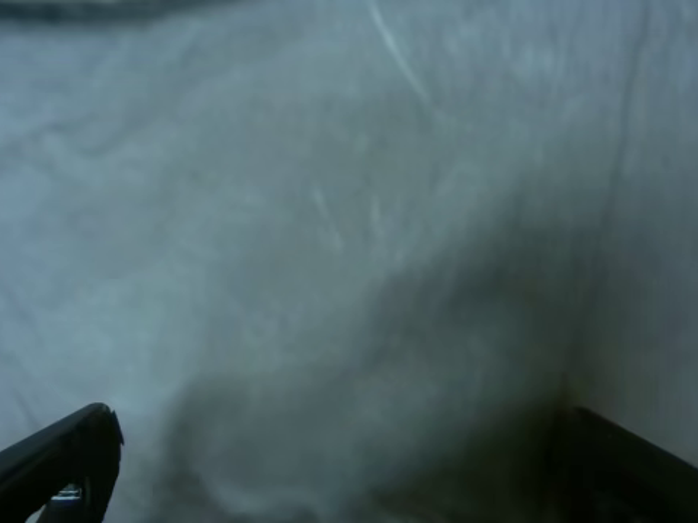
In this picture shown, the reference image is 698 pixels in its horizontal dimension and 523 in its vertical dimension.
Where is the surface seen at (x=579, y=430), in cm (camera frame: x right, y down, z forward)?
(4.2, 3.1, 8.8)

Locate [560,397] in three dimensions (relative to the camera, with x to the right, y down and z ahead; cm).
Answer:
(5.0, 3.2, 11.3)

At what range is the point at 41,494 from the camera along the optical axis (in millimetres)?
70

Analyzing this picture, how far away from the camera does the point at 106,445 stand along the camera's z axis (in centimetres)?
9.0

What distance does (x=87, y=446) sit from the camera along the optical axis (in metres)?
0.082

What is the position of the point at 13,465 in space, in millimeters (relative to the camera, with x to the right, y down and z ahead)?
(-48, 29, 65)

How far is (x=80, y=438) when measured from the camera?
8.0 centimetres

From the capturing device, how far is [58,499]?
3.10 inches

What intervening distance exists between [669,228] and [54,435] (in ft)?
0.440

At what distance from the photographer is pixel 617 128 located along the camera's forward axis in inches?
4.60

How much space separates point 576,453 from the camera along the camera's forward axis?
0.088 meters

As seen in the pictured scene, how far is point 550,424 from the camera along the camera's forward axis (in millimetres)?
113

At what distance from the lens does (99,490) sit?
8.7 cm

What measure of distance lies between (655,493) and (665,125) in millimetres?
86
